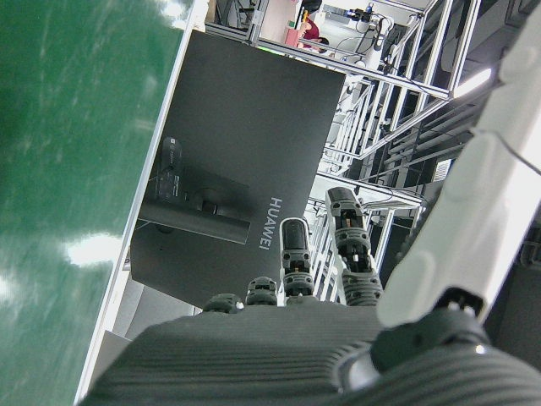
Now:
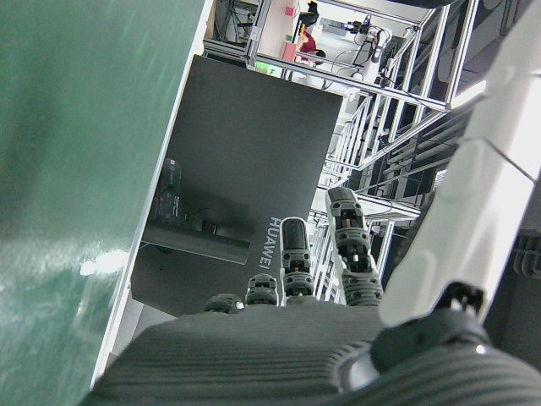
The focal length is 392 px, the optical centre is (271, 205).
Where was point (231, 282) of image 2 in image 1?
[231, 264]
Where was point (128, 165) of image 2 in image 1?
[127, 122]
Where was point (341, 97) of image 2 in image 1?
[343, 77]
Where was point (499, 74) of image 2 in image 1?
moved
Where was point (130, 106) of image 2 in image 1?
[130, 58]
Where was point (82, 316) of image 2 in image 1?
[81, 274]
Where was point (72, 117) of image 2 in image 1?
[70, 56]
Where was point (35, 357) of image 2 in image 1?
[33, 307]
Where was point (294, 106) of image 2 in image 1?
[296, 84]
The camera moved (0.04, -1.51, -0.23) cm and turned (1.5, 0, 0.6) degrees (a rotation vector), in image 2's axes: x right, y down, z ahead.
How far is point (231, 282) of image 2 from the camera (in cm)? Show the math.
In image 1: (231, 264)
Lens distortion: small
Without the rotation = (231, 264) rotated by (-1.5, 0, -0.6) degrees = (232, 275)
Shift in y = 275 - 282 = -7 px, too small to triangulate
Depth by eye: about 69.1 cm
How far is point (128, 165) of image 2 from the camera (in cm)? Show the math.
In image 1: (127, 122)
Lens distortion: small
Without the rotation = (127, 122) rotated by (-1.5, 0, -0.6) degrees = (127, 134)
Shift in y = 134 - 165 = -31 px
Pixels from centre = 134 - 205 = -71 px
Depth = (focal length * move down - pixels from centre * move ahead) / shift = (392 * (-1.51) - (-71) * (-0.23)) / (-31) = (-591.92 - 16.33) / (-31) = -608.25 / (-31) = 19.6 cm
